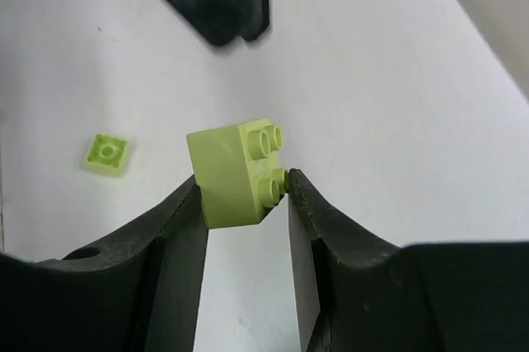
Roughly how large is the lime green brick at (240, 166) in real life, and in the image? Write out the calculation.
Physical size ≈ 3.3 cm
Edge pixels: (232, 125), (252, 224)
Apparent size = √((252 - 232)² + (224 - 125)²) = 101 px
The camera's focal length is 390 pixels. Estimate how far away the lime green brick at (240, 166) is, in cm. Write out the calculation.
Depth = focal length · physical size / apparent size = 390 · 3.3 / 101 = 12.7 cm
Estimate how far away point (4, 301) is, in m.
0.037
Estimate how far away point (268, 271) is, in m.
0.363
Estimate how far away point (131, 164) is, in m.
0.377
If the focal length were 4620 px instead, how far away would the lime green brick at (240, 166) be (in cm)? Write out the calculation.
Depth = focal length · physical size / apparent size = 4620 · 3.3 / 101 = 151.0 cm
